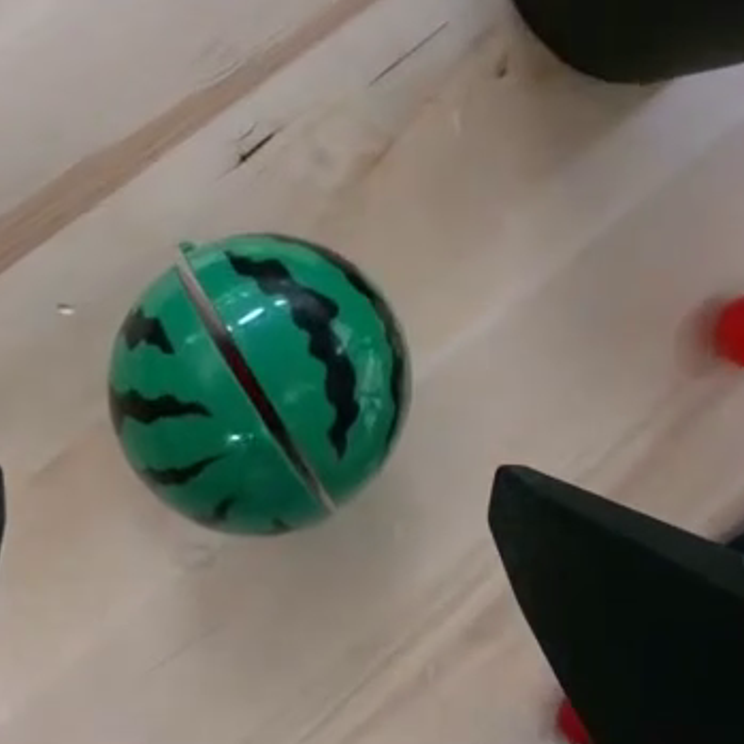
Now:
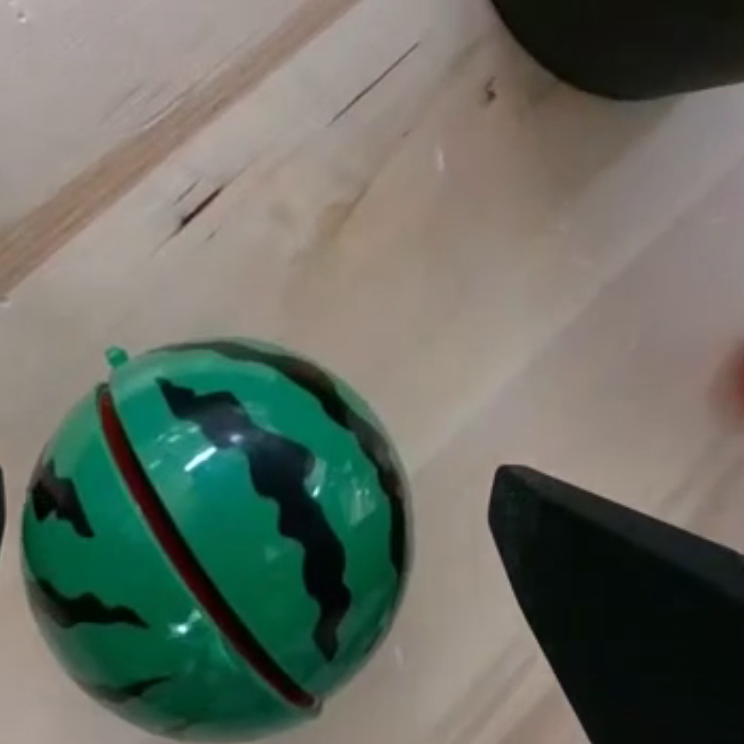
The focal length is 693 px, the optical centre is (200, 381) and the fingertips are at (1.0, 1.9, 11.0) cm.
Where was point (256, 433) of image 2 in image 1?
[297, 289]
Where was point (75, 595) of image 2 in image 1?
[156, 397]
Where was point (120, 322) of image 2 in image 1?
[186, 233]
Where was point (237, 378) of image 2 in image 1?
[284, 253]
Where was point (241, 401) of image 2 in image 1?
[286, 267]
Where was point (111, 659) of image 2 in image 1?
[175, 447]
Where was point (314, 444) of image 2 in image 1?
[339, 299]
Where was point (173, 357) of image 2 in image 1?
[235, 242]
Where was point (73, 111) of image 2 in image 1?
[159, 64]
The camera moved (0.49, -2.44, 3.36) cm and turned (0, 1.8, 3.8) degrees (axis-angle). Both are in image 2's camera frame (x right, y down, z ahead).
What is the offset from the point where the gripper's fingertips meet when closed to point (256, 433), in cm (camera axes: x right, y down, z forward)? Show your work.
Match in image 1: (297, 289)
Lens distortion: small
With the camera's turn undone = (297, 289) rotated by (0, -1.8, -3.8) degrees = (269, 284)
Shift in y = 284 − 433 = -149 px
Pixels from centre = 284 − 381 = -97 px
Depth = (focal length × move down − pixels from centre × move ahead) ÷ shift = (693 × (-2.44) − (-97) × 3.36) ÷ (-149) = (-1690.92 − (-325.92)) ÷ (-149) = -1365 ÷ (-149) = 9.2 cm
Right of the camera = (x − centre x) × depth ÷ focal length = (256 − 200) × 9.2 ÷ 693 = 0.7 cm
Down from the camera = (y − centre y) × depth ÷ focal length = (433 − 381) × 9.2 ÷ 693 = 0.7 cm
Offset = (right, down, depth) − fingertips = (0.7, 0.7, 9.2) − (1.0, 1.9, 11.0) = (-0.3, -1.2, -1.8) cm
Would closing now pinch that exact spot? maybe
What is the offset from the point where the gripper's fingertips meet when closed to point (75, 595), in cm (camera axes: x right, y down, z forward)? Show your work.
Match in image 1: (156, 397)
Lens distortion: small
With the camera's turn undone = (156, 397) rotated by (0, -1.8, -3.8) degrees = (135, 401)
Shift in y = 401 − 595 = -194 px
Pixels from centre = 401 − 381 = 20 px
Depth = (focal length × move down − pixels from centre × move ahead) ÷ shift = (693 × (-2.44) − 20 × 3.36) ÷ (-194) = (-1690.92 − 67.2) ÷ (-194) = -1758.12 ÷ (-194) = 9.1 cm
Right of the camera = (x − centre x) × depth ÷ focal length = (75 − 200) × 9.1 ÷ 693 = -1.6 cm
Down from the camera = (y − centre y) × depth ÷ focal length = (595 − 381) × 9.1 ÷ 693 = 2.8 cm
Offset = (right, down, depth) − fingertips = (-1.6, 2.8, 9.1) − (1.0, 1.9, 11.0) = (-2.6, 0.9, -1.9) cm
Would closing now pinch that exact spot? maybe
